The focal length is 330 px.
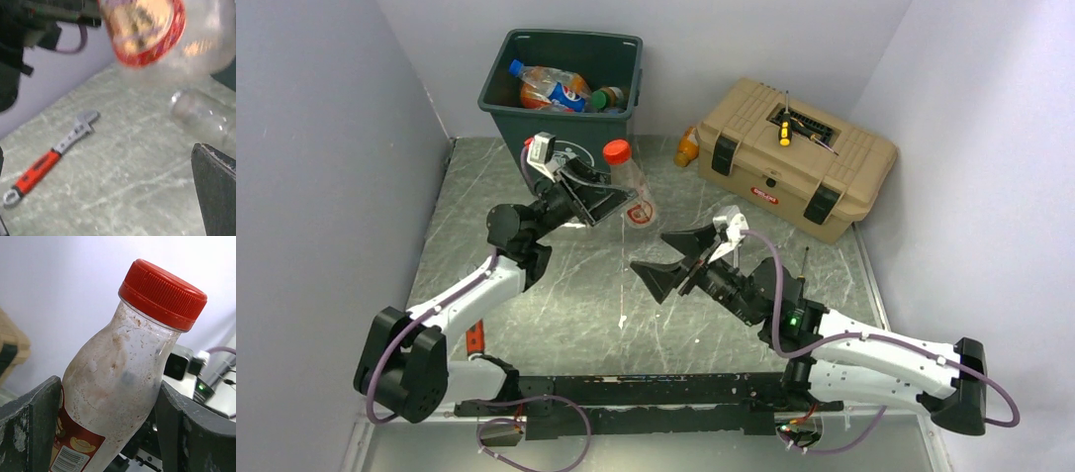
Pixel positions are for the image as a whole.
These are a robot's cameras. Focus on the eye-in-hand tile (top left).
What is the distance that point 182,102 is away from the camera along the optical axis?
22.18 inches

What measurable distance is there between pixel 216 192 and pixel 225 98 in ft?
1.750

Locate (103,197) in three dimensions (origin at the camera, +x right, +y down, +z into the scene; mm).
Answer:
(-25, 130, 544)

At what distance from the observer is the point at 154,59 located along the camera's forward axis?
0.134 m

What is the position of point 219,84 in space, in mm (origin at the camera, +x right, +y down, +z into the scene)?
(200, -67, 655)

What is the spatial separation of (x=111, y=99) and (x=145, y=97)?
0.077 m

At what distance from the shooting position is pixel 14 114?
0.768 metres

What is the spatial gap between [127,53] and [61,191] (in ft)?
1.593

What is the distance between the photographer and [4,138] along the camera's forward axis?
0.748 m

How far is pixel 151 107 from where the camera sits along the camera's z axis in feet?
2.191

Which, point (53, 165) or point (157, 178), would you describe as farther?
point (53, 165)

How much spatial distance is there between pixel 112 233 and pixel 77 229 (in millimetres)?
60

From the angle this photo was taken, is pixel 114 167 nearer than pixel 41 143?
Yes

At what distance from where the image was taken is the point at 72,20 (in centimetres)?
19.8

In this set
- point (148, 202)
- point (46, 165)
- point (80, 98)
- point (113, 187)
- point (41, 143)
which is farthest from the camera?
point (80, 98)

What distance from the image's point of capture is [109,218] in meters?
0.511

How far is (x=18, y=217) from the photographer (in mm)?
568
